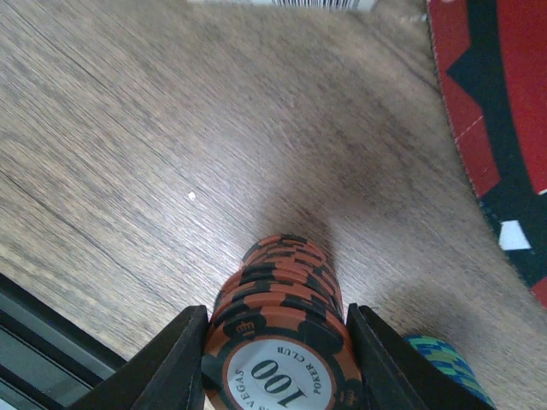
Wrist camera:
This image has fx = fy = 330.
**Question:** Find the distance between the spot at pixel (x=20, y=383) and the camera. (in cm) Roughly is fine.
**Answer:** approx. 17 centimetres

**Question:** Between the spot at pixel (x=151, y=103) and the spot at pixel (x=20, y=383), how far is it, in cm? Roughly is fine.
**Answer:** approx. 16 centimetres

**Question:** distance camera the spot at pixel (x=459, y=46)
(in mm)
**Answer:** approx. 112 millimetres

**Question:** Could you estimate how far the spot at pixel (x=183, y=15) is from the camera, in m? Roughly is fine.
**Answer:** approx. 0.12 metres

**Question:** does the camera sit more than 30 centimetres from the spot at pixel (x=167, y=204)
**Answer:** no

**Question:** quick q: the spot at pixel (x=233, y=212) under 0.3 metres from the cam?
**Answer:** yes

